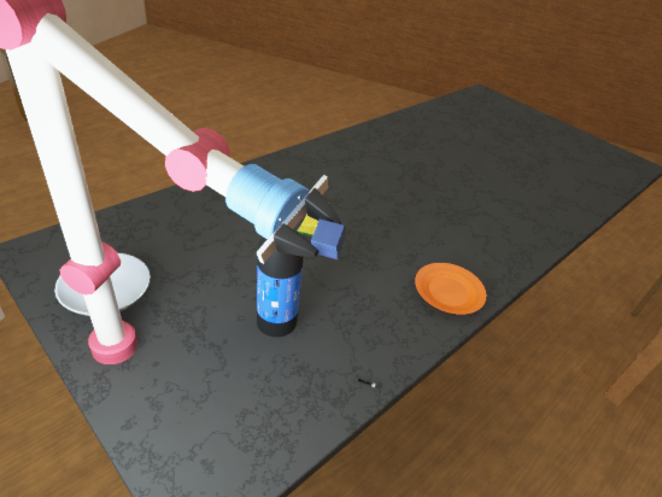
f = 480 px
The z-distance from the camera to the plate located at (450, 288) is 103.0 centimetres.
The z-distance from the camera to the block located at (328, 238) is 52.2 centimetres.
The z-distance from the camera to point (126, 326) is 82.3 centimetres.
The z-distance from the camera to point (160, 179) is 255.9 centimetres.
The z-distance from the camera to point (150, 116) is 54.1 centimetres.
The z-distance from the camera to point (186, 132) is 56.8 centimetres.
